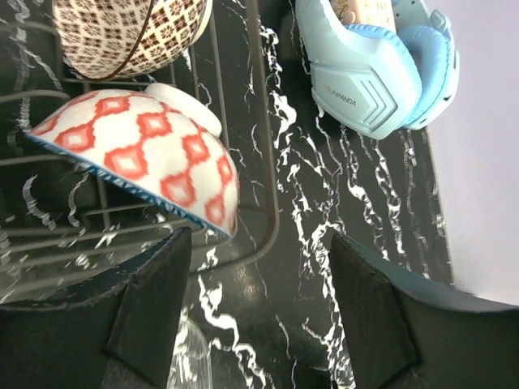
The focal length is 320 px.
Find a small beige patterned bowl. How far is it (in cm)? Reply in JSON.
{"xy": [112, 38], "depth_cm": 18.4}
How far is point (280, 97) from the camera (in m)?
0.33
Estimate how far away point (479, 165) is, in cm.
48.2
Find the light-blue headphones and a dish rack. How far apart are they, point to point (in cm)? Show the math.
Light-blue headphones: at (370, 84), depth ≈ 29.0 cm
Dish rack: at (44, 258), depth ≈ 22.1 cm
Difference in the image plane ≈ 29.2 cm
Depth difference = 29.0 - 22.1 = 6.9 cm
Distance = √(difference in the image plane² + depth difference²) = √(29.2² + 6.9²) = 30.0 cm
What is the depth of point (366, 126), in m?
0.33
